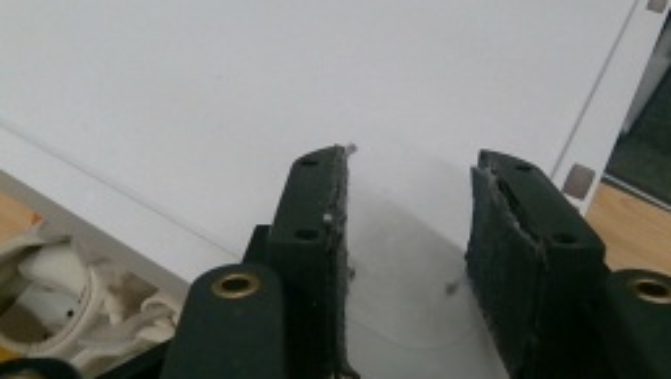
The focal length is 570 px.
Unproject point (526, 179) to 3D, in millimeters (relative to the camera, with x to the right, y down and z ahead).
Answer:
(30, -2, 86)

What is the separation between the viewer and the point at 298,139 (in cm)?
13.0

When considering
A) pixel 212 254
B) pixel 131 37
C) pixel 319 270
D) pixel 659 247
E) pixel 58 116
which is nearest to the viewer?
pixel 319 270

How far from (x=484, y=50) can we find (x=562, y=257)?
0.098 meters

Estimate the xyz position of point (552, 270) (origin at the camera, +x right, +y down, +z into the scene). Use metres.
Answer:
(0.027, 0.010, 0.069)

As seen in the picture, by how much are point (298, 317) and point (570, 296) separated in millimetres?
35

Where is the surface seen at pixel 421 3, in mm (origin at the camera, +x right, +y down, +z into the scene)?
(26, -56, 170)

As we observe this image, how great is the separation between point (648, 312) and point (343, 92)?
3.79 inches

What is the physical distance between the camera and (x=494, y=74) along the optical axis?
14.7 cm

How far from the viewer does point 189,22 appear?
0.165m

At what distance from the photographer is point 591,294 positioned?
7.0 cm

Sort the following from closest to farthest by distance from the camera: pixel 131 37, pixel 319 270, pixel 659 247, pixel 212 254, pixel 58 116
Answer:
pixel 319 270 < pixel 212 254 < pixel 58 116 < pixel 131 37 < pixel 659 247

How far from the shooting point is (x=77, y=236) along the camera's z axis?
12.2 cm

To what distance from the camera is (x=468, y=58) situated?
152 mm

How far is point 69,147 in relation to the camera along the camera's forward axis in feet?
0.432

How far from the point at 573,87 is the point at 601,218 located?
21.0 centimetres

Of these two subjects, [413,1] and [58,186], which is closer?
[58,186]

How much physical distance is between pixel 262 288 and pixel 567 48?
0.123 m

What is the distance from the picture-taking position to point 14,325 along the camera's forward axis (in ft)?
0.759

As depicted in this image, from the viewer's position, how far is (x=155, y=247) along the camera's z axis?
110 millimetres

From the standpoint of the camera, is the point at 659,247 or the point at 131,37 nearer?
the point at 131,37

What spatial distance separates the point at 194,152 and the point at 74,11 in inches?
2.90

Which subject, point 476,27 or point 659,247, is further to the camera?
point 659,247
